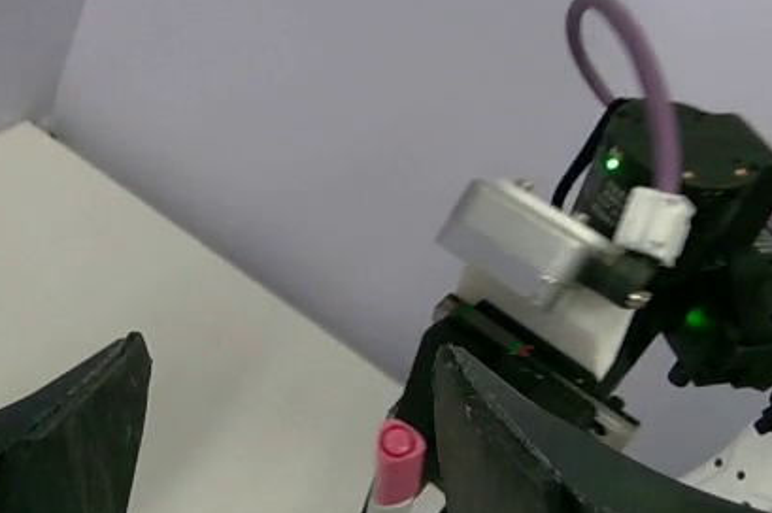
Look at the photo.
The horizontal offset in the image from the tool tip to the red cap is 27 mm to the right.
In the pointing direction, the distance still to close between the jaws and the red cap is 6 mm.
